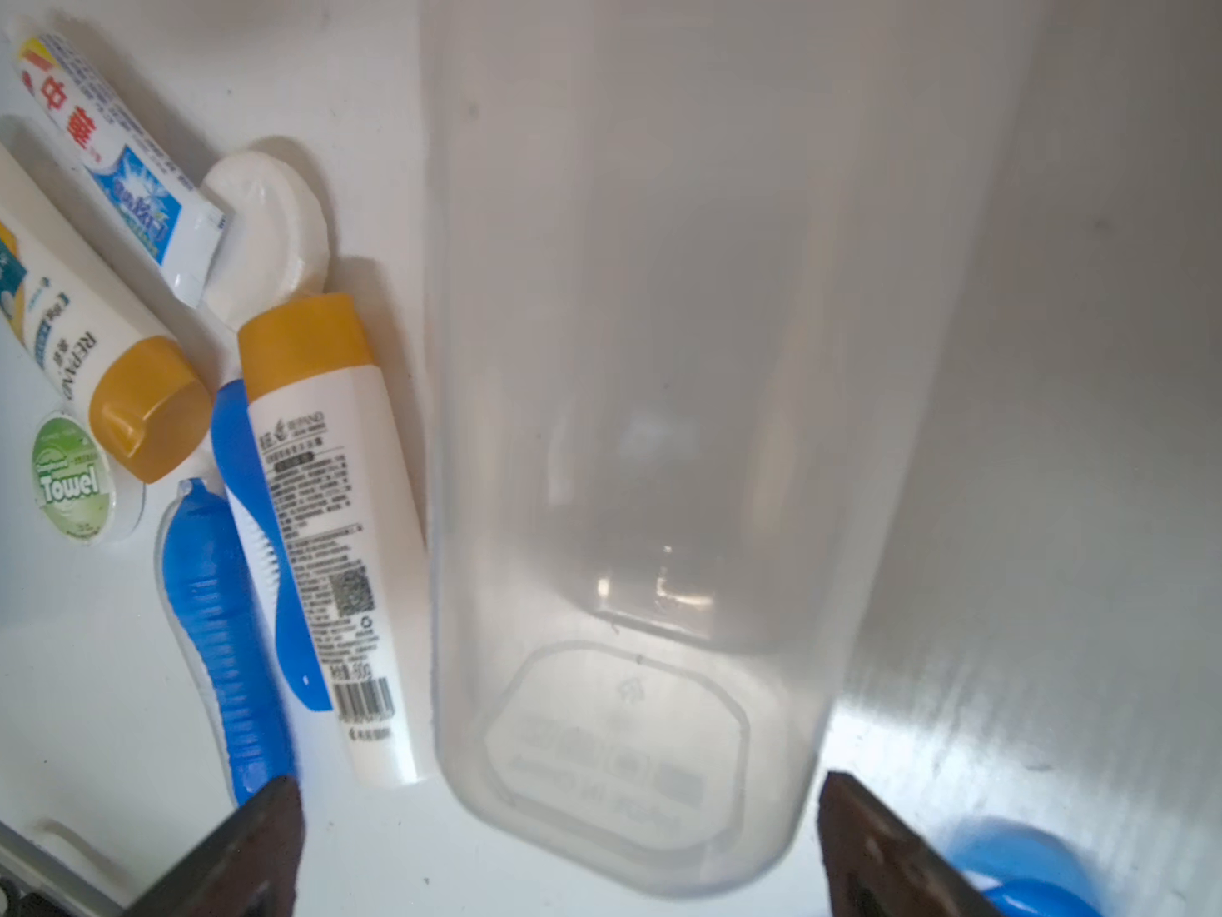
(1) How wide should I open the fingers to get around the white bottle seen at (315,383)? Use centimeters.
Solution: 3.5 centimeters or so.
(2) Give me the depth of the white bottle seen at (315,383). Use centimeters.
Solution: Estimated at 14.0 centimeters.
